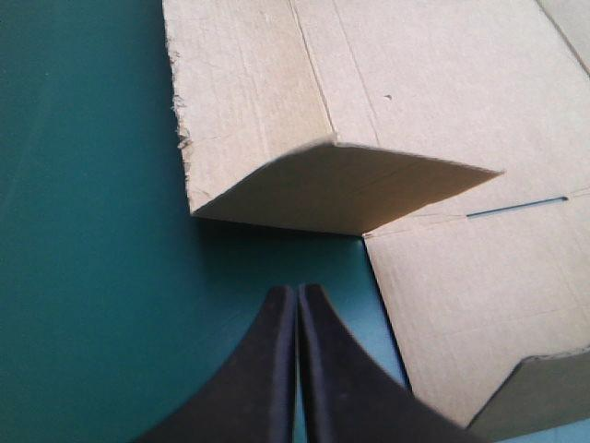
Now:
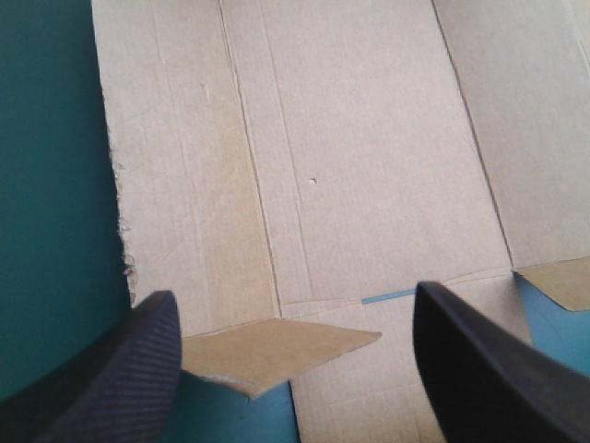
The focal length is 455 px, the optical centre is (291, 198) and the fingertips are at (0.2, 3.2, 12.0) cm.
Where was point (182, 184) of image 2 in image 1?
[242, 80]
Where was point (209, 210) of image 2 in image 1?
[272, 109]
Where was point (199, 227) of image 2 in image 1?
[262, 120]
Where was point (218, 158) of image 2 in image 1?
[280, 69]
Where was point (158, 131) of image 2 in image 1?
[216, 35]
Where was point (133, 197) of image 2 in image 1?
[189, 80]
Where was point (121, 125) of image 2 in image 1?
[179, 23]
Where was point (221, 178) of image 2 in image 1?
[284, 86]
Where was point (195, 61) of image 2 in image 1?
out of view
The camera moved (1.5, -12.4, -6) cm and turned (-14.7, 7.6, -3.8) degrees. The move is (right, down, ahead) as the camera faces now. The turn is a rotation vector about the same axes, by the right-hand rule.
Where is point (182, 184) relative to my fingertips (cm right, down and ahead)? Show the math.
In image 1: (242, 80)
Lens distortion: small
Without the rotation = (242, 80) rotated by (14.7, -7.6, 3.8) degrees = (184, -67)
Shift in y = -67 - 184 = -251 px
Pixels from centre = -67 - 198 = -265 px
Depth = (focal length * move down - pixels from centre * move ahead) / shift = (455 * (-12.4) - (-265) * (-6)) / (-251) = (-5642 - 1590) / (-251) = -7232 / (-251) = 28.8 cm
Right of the camera = (x - centre x) * depth / focal length = (182 - 291) * 28.8 / 455 = -6.9 cm
Down from the camera = (y - centre y) * depth / focal length = (184 - 198) * 28.8 / 455 = -0.9 cm
From the fingertips = (right, down, depth) - fingertips = (-6.9, -0.9, 28.8) - (0.2, 3.2, 12.0) = (-7.1, -4.1, 16.8) cm
If I closed now, would that point be between the fingertips? no
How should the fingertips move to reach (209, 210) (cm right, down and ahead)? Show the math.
In image 1: (272, 109)
Lens distortion: small
Without the rotation = (272, 109) rotated by (14.7, -7.6, 3.8) degrees = (217, -27)
Shift in y = -27 - 210 = -237 px
Pixels from centre = -27 - 198 = -225 px
Depth = (focal length * move down - pixels from centre * move ahead) / shift = (455 * (-12.4) - (-225) * (-6)) / (-237) = (-5642 - 1350) / (-237) = -6992 / (-237) = 29.5 cm
Right of the camera = (x - centre x) * depth / focal length = (209 - 291) * 29.5 / 455 = -5.3 cm
Down from the camera = (y - centre y) * depth / focal length = (210 - 198) * 29.5 / 455 = 0.8 cm
From the fingertips = (right, down, depth) - fingertips = (-5.3, 0.8, 29.5) - (0.2, 3.2, 12.0) = (-5.5, -2.4, 17.5) cm
If I closed now, would that point be between the fingertips? no
